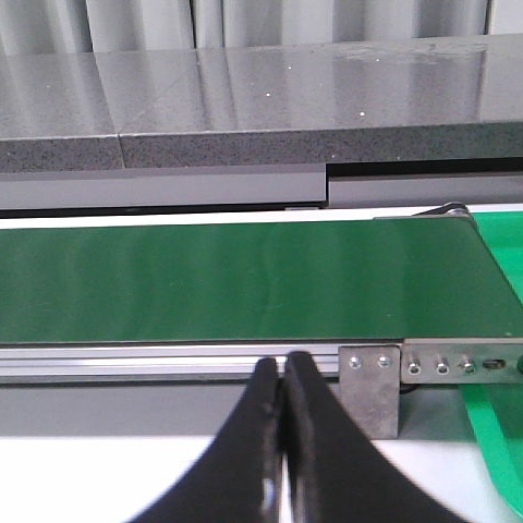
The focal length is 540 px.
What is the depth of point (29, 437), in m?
0.336
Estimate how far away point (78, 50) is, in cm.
117.3
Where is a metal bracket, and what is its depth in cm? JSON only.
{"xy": [367, 367], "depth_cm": 29.6}
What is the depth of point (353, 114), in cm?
60.6
